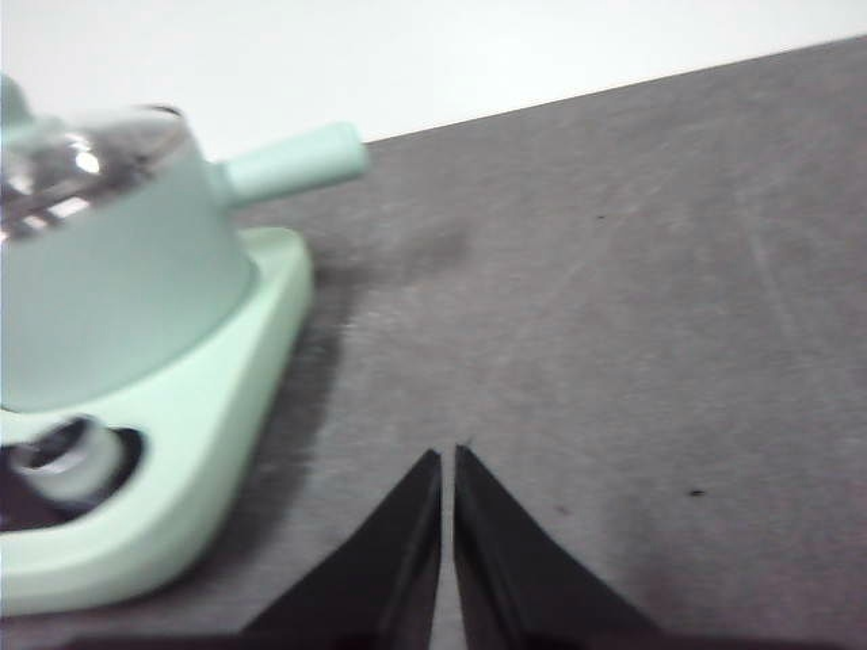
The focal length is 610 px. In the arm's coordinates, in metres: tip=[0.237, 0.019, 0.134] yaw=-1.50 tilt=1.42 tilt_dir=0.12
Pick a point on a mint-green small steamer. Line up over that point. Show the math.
Mint-green small steamer: at (152, 317)
Spot straight below the gripper: below the image
Error right in the image ≈ -0.148 m
Error up in the image ≈ 0.160 m
Image right, in the arm's axes = (cos(yaw), sin(yaw)) = (cos(-1.50), sin(-1.50)) = (0.071, -0.997)
Image up, in the arm's axes = (-sin(yaw), cos(yaw)) = (0.997, 0.071)
Move = error right × image right + error up × image up = -0.148 × (0.071, -0.997) + 0.160 × (0.997, 0.071) = (0.149, 0.159) m
Target = tip + move = (0.237, 0.019) + (0.149, 0.159) = (0.386, 0.178) m
Length of the move = √(0.149² + 0.159²) = 0.218 m
Lined up already (within 0.02 m)? 0.218 ≥ 0.02, so no
